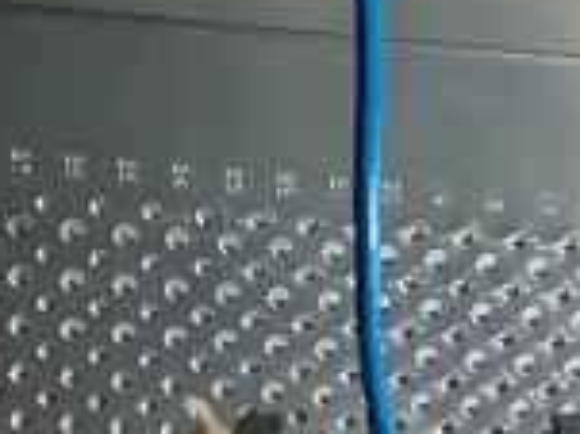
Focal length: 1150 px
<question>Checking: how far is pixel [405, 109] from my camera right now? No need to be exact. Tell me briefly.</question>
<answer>Measured from the camera, pixel [405, 109] is 433mm away.</answer>
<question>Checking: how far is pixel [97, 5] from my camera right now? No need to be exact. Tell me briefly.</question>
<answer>Measured from the camera, pixel [97, 5] is 434mm away.</answer>
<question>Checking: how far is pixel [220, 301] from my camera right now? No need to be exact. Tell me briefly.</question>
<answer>Measured from the camera, pixel [220, 301] is 456mm away.</answer>
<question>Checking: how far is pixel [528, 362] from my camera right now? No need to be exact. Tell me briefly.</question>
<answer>Measured from the camera, pixel [528, 362] is 454mm away.</answer>
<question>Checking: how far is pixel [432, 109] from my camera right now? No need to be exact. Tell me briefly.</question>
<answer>Measured from the camera, pixel [432, 109] is 432mm away.</answer>
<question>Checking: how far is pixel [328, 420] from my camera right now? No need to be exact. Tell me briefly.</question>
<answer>Measured from the camera, pixel [328, 420] is 464mm away.</answer>
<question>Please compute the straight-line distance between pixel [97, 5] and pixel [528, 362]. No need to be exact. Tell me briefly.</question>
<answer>As the crow flies, pixel [97, 5] to pixel [528, 362] is 212mm.</answer>
